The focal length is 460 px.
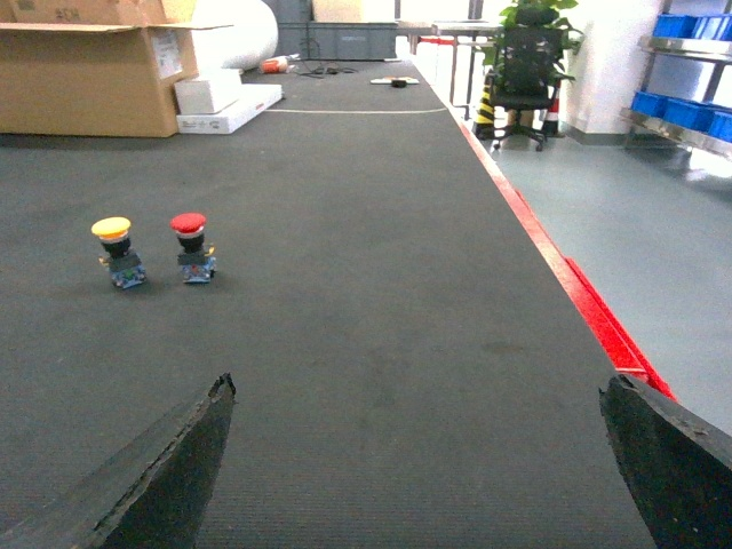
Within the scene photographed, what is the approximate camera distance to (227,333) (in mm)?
468

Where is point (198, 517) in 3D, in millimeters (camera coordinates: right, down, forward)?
(-33, 43, 85)

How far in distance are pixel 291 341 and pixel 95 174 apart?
710 mm

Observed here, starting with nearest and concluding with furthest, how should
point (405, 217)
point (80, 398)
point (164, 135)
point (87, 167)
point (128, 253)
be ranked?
point (80, 398), point (128, 253), point (405, 217), point (87, 167), point (164, 135)

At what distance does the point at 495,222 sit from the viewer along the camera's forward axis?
73.5 centimetres

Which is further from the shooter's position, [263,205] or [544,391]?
[263,205]

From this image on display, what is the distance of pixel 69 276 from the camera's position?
1.846ft

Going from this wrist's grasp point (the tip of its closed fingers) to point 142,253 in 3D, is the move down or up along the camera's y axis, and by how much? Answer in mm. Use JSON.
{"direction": "up", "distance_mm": 65}

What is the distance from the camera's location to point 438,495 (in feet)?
1.057

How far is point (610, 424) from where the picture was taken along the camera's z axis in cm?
9.8

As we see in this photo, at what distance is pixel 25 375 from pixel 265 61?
2215 mm

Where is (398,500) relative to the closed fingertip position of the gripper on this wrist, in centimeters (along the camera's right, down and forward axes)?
(0.8, 12.8, 21.8)

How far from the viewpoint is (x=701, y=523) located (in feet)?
0.246

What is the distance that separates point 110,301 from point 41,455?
210 millimetres

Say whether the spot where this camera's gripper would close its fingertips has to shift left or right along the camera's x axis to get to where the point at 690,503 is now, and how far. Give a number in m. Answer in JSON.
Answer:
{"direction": "right", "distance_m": 0.044}

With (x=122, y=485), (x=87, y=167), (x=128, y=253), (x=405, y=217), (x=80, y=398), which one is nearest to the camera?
(x=122, y=485)

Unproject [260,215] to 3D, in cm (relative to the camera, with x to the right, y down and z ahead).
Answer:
(-18.5, -11.1, 74.4)

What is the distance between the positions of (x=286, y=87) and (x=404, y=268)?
5.105 ft

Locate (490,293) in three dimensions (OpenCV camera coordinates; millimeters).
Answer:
(137, 11, 547)

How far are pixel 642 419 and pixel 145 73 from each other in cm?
125.9

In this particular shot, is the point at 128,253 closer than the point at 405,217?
Yes

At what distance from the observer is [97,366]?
1.390 feet

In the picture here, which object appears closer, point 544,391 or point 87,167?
point 544,391

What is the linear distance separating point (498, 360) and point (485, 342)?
2.8cm

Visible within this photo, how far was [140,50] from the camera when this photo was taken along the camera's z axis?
1.047m

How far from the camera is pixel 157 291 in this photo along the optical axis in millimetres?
533

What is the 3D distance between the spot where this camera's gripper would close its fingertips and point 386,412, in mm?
292
